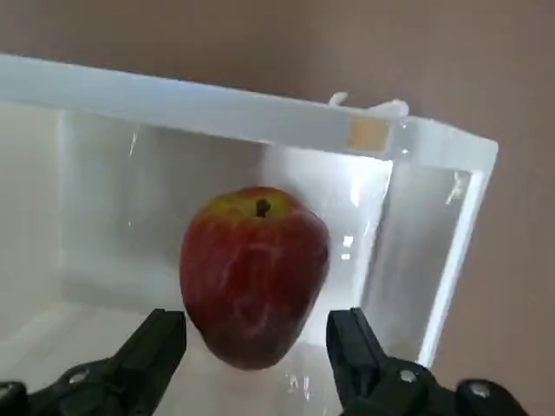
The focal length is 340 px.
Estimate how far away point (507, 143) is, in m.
0.185
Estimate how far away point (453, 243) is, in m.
0.136
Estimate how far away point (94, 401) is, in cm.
8.4
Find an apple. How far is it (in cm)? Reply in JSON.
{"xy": [253, 276], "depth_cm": 13.0}
